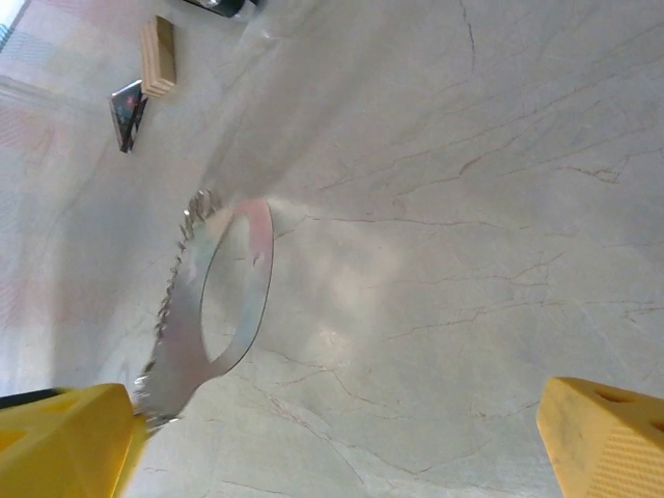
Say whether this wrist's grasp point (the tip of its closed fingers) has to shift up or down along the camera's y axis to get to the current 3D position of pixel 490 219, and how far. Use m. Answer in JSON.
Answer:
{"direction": "up", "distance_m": 0.048}

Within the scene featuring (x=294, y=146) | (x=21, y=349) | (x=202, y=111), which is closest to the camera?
(x=294, y=146)

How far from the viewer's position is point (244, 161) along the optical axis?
274 mm

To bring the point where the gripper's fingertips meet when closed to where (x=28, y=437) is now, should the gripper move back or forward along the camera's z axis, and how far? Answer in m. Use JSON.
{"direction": "back", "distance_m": 0.024}

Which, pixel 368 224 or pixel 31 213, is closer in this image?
pixel 368 224

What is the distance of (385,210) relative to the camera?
205 mm

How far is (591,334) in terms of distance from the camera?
0.487ft

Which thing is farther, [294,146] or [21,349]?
[21,349]

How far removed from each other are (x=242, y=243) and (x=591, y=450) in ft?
0.736

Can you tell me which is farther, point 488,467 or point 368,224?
point 368,224

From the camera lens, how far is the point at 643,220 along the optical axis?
0.465 ft

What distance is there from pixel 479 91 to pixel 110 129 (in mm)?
362

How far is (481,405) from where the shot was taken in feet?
0.559

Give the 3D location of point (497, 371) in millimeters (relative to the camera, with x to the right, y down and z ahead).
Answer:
(70, 50, 167)

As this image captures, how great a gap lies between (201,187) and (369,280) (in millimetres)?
160

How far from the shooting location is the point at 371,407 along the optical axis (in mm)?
202

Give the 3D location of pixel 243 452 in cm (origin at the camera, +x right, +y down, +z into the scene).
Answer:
(-5.3, 12.8, 25.6)

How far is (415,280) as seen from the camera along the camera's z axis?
0.193 meters

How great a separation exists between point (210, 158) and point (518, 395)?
0.806ft

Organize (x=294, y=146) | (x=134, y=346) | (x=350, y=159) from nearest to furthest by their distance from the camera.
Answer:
(x=350, y=159) → (x=294, y=146) → (x=134, y=346)

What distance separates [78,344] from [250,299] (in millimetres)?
264

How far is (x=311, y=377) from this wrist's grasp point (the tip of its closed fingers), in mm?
138

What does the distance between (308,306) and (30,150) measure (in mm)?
528

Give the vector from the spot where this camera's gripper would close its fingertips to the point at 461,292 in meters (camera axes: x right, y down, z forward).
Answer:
(0.057, -0.017, 0.086)

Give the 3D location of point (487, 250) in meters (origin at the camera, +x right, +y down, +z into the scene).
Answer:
(0.068, 0.000, 0.173)

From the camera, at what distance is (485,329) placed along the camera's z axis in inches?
6.76

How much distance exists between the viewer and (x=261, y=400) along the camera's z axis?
24.8 cm
